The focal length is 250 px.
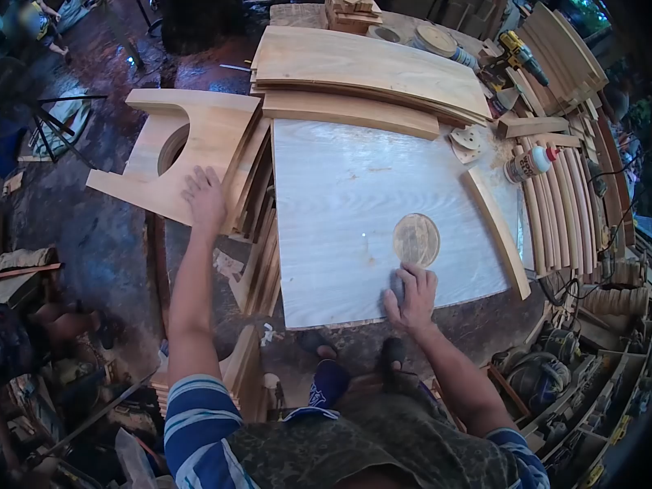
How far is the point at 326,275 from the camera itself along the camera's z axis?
479mm

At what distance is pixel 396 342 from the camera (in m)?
1.175

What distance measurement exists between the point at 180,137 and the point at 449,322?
1.646 metres

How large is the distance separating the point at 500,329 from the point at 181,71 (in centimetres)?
308.5

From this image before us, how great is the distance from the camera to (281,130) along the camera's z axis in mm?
492

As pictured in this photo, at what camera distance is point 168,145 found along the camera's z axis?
0.686 m

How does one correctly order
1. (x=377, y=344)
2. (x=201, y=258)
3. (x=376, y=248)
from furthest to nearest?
(x=377, y=344) > (x=376, y=248) > (x=201, y=258)

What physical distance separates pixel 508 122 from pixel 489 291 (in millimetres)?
501

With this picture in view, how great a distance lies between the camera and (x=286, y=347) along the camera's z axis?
1.240 meters

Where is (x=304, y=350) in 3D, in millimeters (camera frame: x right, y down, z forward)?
(-104, 539, 1199)

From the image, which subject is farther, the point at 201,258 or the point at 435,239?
the point at 435,239

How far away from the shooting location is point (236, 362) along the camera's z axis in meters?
0.884

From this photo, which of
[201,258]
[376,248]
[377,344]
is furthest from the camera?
[377,344]

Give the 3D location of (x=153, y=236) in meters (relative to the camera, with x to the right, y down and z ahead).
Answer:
(-1.067, -0.047, 1.292)

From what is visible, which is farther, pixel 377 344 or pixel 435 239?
pixel 377 344

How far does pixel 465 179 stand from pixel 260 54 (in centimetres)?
55.9

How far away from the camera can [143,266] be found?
45.75 inches

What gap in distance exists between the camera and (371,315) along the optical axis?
1.587 feet

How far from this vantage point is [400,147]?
528mm

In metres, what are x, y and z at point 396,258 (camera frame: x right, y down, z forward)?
(0.143, 0.029, 0.500)

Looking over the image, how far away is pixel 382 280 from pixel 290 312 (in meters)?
0.189

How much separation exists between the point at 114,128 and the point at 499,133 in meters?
2.352

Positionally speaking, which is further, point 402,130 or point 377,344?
point 377,344
